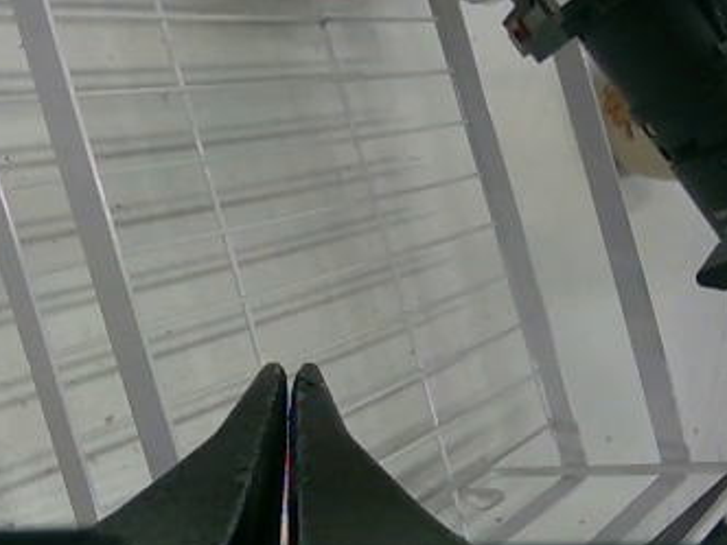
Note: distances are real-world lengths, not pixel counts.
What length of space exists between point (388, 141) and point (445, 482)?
0.179m

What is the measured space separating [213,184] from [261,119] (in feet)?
0.158

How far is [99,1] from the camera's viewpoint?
33.7cm

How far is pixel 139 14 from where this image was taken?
1.140 ft

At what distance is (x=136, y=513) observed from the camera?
0.087 meters

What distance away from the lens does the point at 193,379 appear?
337 mm

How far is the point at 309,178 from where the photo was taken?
40.4 cm

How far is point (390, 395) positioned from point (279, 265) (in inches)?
3.49

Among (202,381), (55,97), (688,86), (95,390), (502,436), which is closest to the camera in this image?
(55,97)

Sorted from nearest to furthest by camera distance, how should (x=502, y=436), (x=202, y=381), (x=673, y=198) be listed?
(x=202, y=381)
(x=502, y=436)
(x=673, y=198)

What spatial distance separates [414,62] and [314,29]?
77mm

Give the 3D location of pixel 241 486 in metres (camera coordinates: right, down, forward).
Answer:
(-0.014, 0.024, 0.094)

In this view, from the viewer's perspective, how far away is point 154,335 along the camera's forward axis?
12.89 inches

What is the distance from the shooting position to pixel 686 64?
0.267 meters

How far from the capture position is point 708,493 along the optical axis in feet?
2.155

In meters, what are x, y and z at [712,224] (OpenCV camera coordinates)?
(0.120, -0.016, 0.297)

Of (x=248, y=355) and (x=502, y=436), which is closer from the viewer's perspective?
(x=248, y=355)

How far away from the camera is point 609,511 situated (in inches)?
21.47

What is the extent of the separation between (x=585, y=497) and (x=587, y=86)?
0.867ft

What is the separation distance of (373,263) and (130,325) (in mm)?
230

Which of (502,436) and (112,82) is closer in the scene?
(112,82)

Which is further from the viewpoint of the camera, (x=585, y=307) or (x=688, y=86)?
(x=585, y=307)

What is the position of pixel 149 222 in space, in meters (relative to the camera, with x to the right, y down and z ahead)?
(-0.085, -0.020, 0.335)
